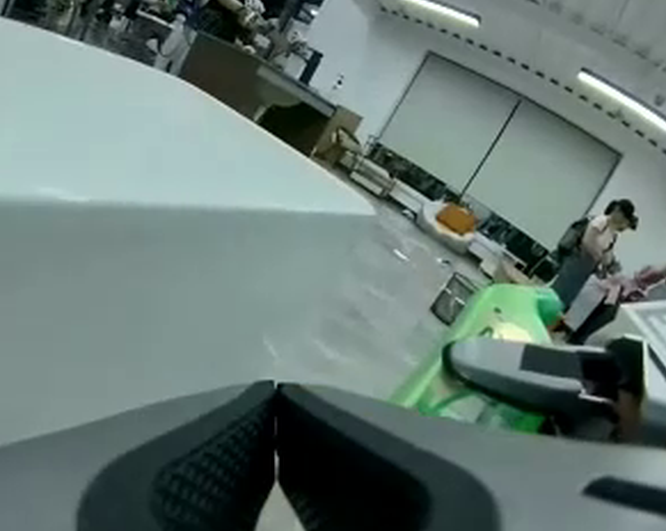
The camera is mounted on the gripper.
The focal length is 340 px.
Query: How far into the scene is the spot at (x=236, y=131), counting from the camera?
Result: 60.7 cm
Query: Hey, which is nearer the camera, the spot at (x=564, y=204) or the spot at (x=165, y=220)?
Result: the spot at (x=165, y=220)
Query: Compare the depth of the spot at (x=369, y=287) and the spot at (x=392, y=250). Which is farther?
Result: the spot at (x=392, y=250)
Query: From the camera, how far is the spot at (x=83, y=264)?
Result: 19.1 cm
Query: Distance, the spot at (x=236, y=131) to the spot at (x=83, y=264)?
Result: 49.0 cm
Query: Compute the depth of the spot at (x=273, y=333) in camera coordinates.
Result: 63.7 cm
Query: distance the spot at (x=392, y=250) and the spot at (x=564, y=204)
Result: 356.6 cm
